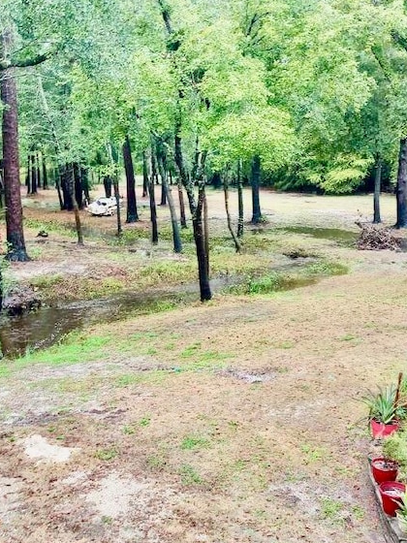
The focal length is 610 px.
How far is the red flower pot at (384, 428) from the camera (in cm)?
754.3
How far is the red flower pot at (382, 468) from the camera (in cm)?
636.7
